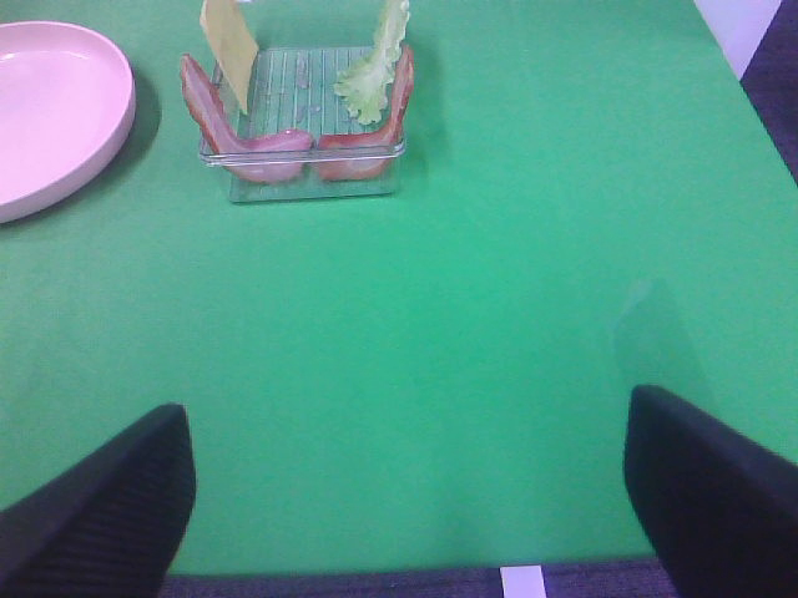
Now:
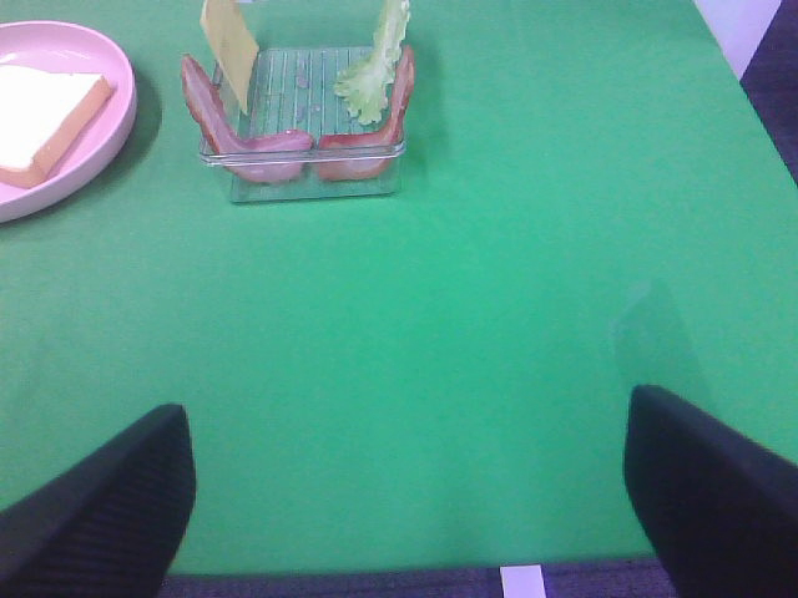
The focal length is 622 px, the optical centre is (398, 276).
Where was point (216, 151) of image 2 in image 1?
[216, 151]
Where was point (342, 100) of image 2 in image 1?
[342, 100]
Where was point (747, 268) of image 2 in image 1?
[747, 268]
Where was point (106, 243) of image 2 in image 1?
[106, 243]
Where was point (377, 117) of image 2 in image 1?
[376, 117]
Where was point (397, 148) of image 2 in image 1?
[397, 148]
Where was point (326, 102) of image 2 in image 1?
[325, 102]
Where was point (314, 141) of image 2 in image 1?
[314, 141]
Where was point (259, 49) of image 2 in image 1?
[259, 49]
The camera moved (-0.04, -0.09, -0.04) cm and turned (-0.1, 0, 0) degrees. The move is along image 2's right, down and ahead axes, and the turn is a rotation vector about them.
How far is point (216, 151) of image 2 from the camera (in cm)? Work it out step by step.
Match in image 1: (216, 151)
Lens distortion: small
Corrected for the turn = (216, 151) rotated by (0.1, 0, 0) degrees = (216, 150)
Parallax in y = 150 − 151 = -1 px, too small to triangulate
Estimated depth ≈ 40.6 cm
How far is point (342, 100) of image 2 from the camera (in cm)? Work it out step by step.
Match in image 1: (342, 100)
Lens distortion: small
Corrected for the turn = (342, 100) rotated by (0.1, 0, 0) degrees = (342, 99)
Parallax in y = 99 − 100 = -1 px, too small to triangulate
Estimated depth ≈ 49.1 cm
